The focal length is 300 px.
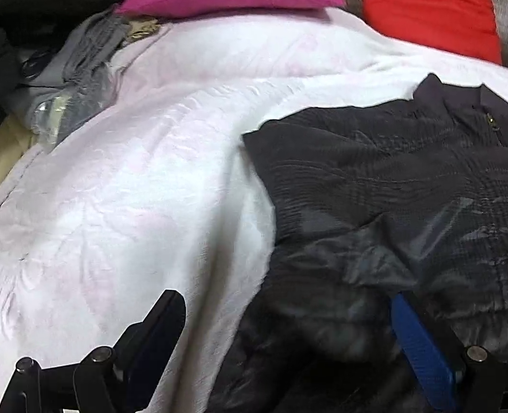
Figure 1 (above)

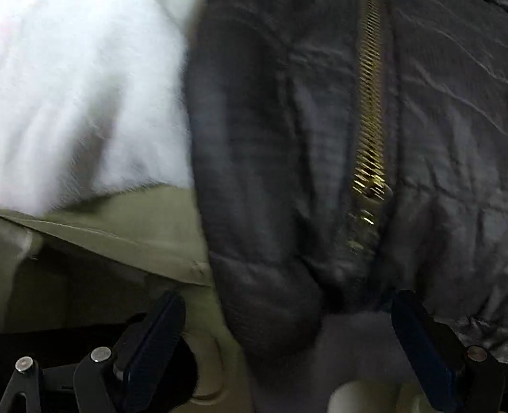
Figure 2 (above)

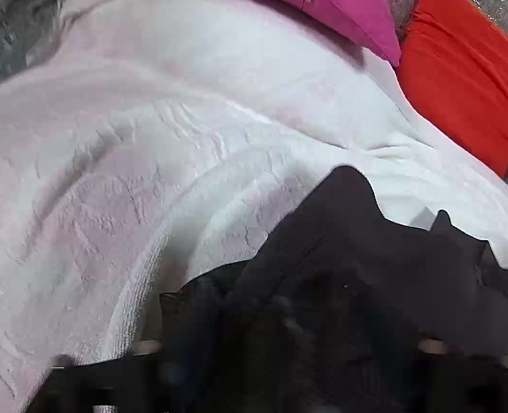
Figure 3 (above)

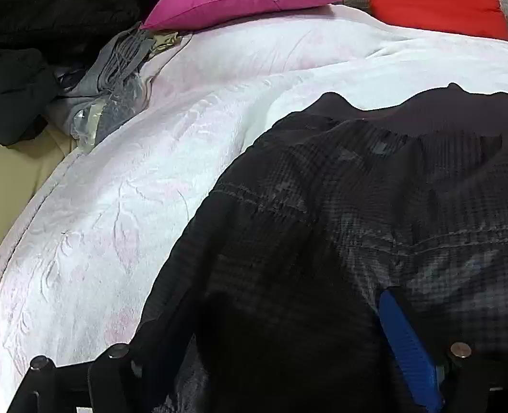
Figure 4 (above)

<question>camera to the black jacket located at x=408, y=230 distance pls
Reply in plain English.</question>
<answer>The camera sees the black jacket located at x=408, y=230 at a depth of 12.0 cm.</answer>
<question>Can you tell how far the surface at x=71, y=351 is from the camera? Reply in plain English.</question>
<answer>In this image, the depth of the surface at x=71, y=351 is roughly 18.8 cm.</answer>
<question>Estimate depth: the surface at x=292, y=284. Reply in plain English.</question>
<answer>From where the picture was taken, the surface at x=292, y=284 is about 11.9 cm away.</answer>
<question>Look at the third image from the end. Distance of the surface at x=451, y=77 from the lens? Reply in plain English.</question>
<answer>Relative to the camera, the surface at x=451, y=77 sits at a depth of 11.7 cm.</answer>
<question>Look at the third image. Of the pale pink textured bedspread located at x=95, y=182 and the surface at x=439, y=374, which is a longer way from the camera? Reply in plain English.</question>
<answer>Comparing how far the pale pink textured bedspread located at x=95, y=182 and the surface at x=439, y=374 are from the camera, the farther is the pale pink textured bedspread located at x=95, y=182.</answer>
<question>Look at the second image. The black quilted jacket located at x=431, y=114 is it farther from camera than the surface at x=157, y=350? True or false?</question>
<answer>true</answer>
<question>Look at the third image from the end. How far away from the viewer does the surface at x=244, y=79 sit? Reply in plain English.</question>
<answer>The surface at x=244, y=79 lies at roughly 9.9 cm from the camera.</answer>
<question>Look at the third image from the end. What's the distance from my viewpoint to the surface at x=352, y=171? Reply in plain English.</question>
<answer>In camera coordinates, the surface at x=352, y=171 has a depth of 10.4 cm.</answer>
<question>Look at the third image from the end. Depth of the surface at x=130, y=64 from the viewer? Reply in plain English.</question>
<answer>Relative to the camera, the surface at x=130, y=64 sits at a depth of 10.3 cm.</answer>
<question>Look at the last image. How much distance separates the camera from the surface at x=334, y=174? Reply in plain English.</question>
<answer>The range from the camera to the surface at x=334, y=174 is 15.4 cm.</answer>
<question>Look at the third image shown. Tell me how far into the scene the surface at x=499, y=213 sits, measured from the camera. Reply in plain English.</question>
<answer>As far as I can tell, the surface at x=499, y=213 is 37.4 cm from the camera.</answer>
